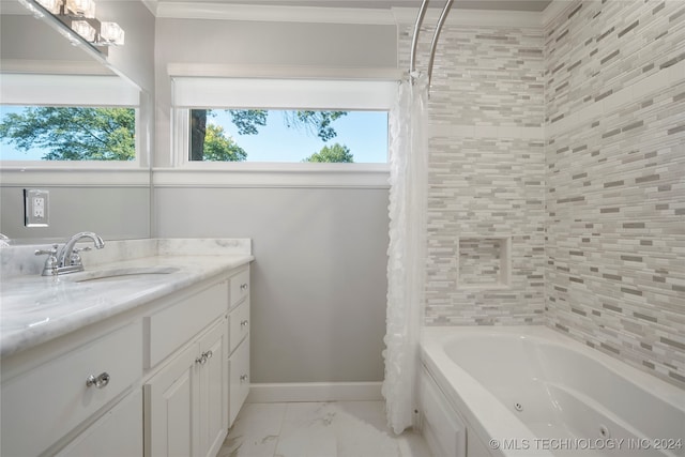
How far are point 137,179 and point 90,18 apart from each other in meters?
0.72

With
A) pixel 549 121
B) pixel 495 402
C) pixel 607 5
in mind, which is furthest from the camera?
pixel 549 121

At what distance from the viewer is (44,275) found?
3.23 ft

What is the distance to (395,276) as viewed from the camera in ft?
4.83

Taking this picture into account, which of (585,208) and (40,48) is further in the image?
(585,208)

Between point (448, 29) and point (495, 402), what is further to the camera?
point (448, 29)

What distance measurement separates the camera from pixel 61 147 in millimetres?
1161

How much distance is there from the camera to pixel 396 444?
1.39 meters

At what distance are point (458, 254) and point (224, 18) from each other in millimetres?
1975

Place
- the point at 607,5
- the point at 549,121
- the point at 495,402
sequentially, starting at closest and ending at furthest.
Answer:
the point at 495,402 < the point at 607,5 < the point at 549,121

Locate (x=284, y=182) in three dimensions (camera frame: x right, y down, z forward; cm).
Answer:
(-35, -28, 174)

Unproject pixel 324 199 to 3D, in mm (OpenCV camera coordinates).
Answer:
(-107, -175, 1751)

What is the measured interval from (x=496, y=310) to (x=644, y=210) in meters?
0.87

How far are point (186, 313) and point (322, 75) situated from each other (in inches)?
57.9

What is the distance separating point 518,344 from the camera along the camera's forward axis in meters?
1.56

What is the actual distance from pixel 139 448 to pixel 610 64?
87.6 inches

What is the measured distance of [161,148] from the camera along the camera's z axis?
1.72 metres

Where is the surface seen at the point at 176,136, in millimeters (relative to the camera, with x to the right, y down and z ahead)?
(-1024, -567, 1776)

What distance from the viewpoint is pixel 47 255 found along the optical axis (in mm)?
1045

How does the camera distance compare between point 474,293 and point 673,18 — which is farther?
point 474,293

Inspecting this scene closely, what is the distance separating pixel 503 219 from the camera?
1725 millimetres

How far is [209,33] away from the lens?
5.60 feet

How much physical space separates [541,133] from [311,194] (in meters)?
1.42
